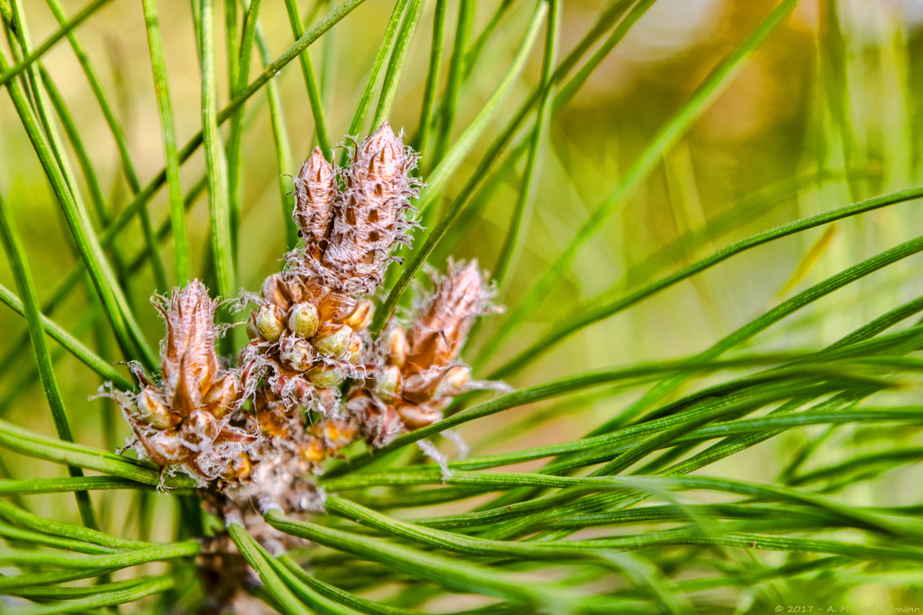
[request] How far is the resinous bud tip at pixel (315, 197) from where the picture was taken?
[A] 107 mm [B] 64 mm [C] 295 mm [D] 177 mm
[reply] [B]
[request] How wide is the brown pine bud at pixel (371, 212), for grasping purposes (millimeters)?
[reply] 7 mm.
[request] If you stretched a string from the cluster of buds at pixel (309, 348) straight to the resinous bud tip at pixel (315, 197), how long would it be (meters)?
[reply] 0.015 m.
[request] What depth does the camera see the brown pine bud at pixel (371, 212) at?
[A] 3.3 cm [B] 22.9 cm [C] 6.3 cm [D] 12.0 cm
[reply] [C]
